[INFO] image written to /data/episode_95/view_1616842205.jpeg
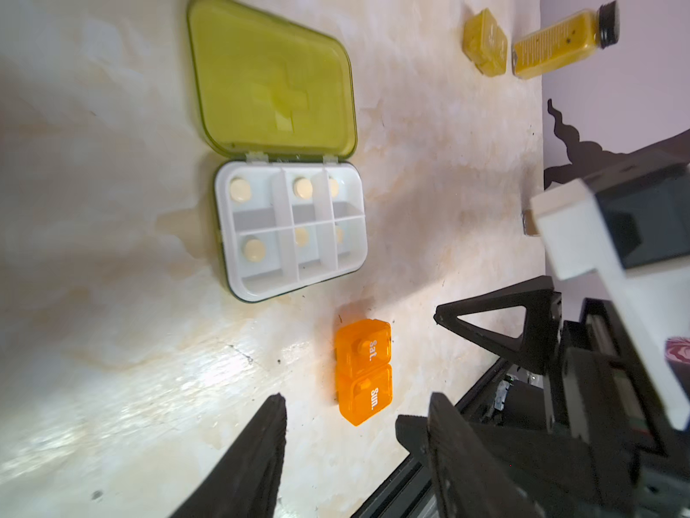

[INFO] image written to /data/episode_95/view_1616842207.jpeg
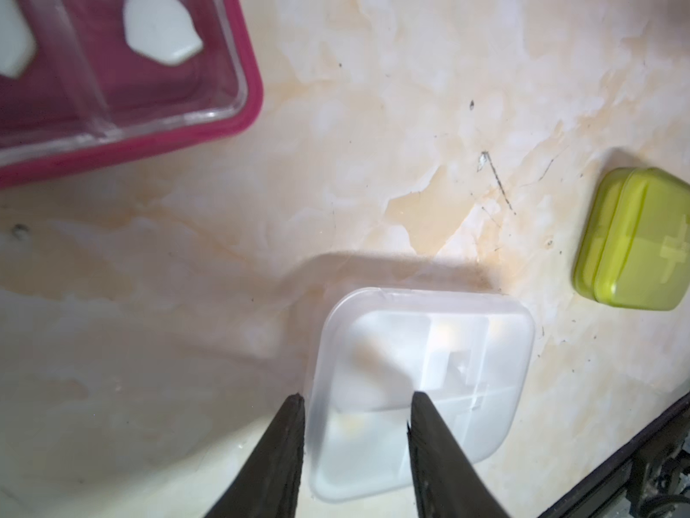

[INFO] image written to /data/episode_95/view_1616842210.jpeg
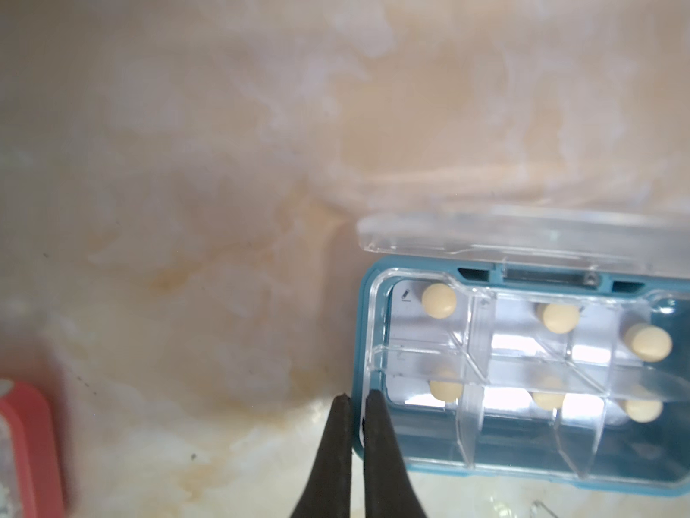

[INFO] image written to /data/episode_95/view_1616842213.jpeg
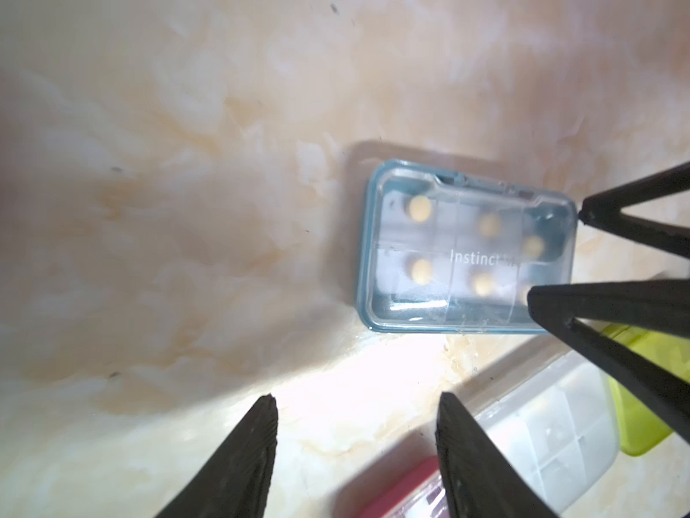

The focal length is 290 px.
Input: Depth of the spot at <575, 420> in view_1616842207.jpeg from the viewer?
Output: 199 mm
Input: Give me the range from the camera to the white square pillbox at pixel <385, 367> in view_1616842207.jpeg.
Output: 92 mm
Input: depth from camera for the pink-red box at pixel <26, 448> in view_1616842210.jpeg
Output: 89 mm
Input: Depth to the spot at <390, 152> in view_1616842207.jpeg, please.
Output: 99 mm
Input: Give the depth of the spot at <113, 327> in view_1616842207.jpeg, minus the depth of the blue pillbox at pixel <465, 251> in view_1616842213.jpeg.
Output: -65 mm
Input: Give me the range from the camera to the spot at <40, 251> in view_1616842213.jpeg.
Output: 105 mm
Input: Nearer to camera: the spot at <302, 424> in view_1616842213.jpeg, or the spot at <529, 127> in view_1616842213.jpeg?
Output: the spot at <302, 424> in view_1616842213.jpeg
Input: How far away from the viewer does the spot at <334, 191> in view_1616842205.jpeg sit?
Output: 188 mm
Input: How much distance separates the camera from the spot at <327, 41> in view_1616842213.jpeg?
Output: 126 mm
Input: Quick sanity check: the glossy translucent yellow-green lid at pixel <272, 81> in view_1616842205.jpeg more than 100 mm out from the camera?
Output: yes
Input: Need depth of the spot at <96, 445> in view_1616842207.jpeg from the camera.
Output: 82 mm
